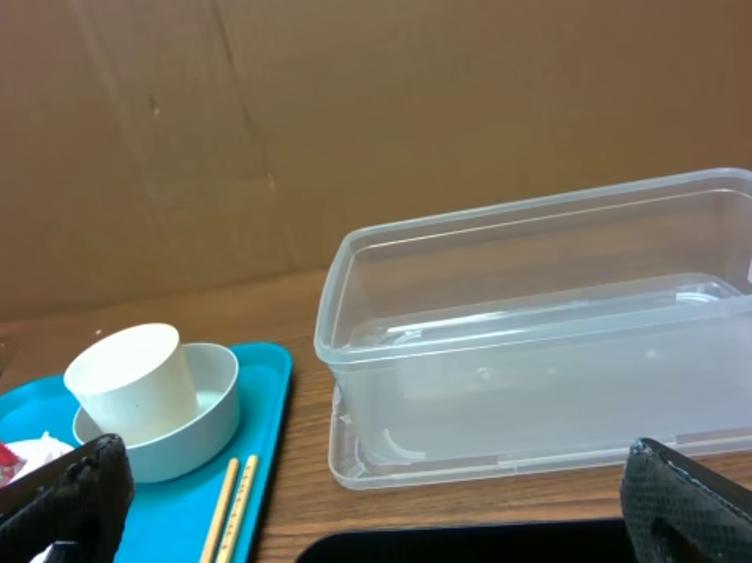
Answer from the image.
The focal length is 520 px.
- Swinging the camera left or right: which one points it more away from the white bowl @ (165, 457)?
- right
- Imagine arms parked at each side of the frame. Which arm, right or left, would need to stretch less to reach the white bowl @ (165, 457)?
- left
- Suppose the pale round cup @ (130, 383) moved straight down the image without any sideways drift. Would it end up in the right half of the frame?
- no
